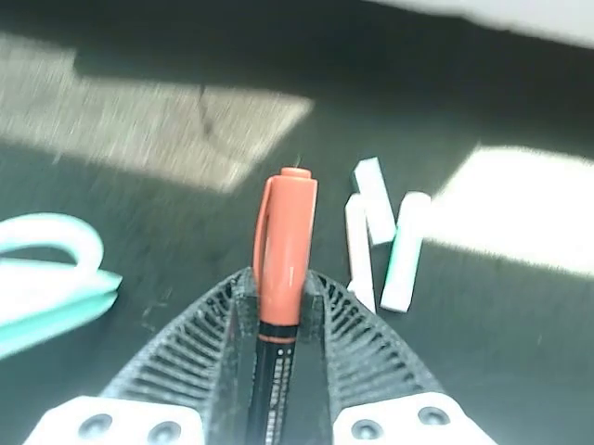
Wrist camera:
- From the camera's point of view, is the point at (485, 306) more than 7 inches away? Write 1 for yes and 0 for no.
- 1
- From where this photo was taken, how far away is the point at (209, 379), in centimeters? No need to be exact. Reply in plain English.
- Relative to the camera, the point at (209, 379) sits at a depth of 9 centimeters.
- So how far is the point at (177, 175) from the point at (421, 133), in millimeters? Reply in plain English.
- As the crow flies, the point at (177, 175) to the point at (421, 133) is 205 millimeters.
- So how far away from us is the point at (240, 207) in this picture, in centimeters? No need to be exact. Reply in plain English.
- The distance from the camera to the point at (240, 207) is 34 centimeters.
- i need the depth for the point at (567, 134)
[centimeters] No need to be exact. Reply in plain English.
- The depth of the point at (567, 134) is 35 centimeters.
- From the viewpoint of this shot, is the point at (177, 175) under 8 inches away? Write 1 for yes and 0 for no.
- 0
